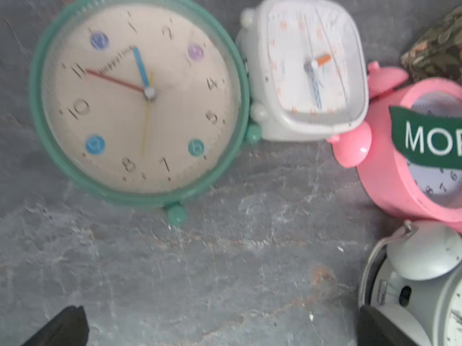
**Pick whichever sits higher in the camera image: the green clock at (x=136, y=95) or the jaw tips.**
the green clock at (x=136, y=95)

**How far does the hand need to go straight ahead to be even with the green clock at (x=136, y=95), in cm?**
10.9

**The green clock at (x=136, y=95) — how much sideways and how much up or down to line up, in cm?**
5.0 left; 3.6 up

